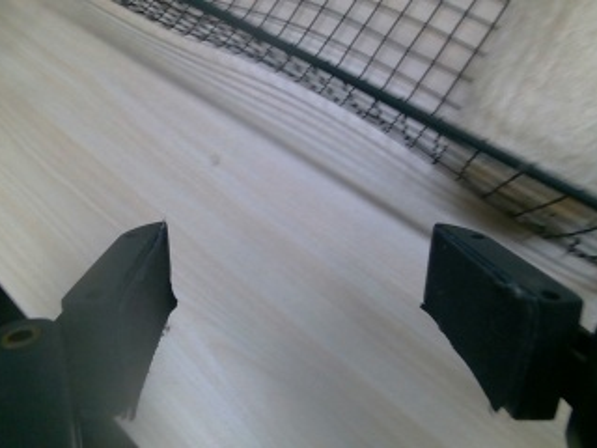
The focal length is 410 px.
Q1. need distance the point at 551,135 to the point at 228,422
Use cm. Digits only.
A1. 18.4

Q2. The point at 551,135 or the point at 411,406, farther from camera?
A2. point at 411,406

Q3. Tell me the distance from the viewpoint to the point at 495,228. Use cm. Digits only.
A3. 18.2

